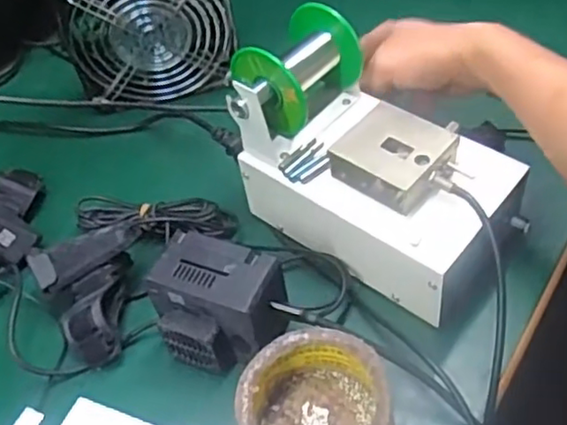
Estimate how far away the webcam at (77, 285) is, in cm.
45.6
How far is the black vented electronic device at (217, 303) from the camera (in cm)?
42.2
